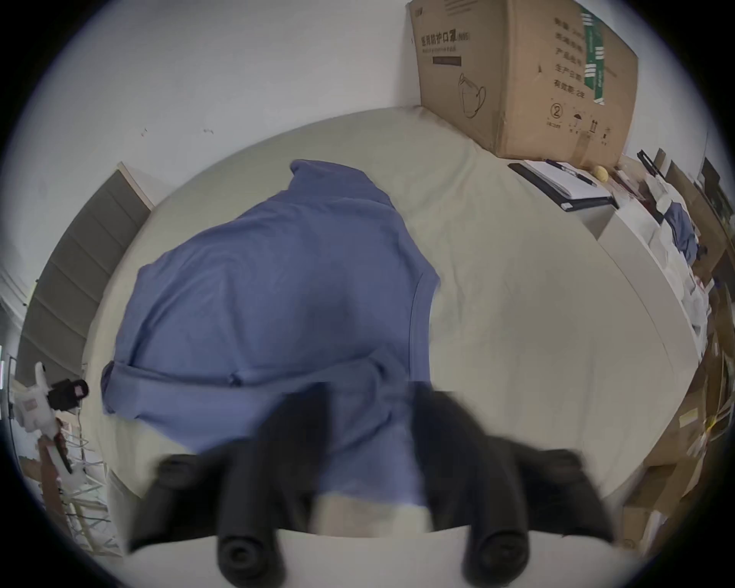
Input: How far is the spot at (555, 246) from where the picture was taken? In inches, please.
Output: approx. 8.6 in
Input: Give the depth of the spot at (481, 120) relative to the camera. In inches, please.
Output: approx. 14.1 in
Input: Now find how far the spot at (208, 250) is from the spot at (430, 198). In inches, please.
Output: approx. 13.3 in
Input: Let me know the depth of the spot at (430, 198). In inches, please.
Output: approx. 11.5 in
Input: in the picture how much farther away the spot at (208, 250) is than the spot at (263, 307)
In inches, please.
Output: approx. 2.0 in
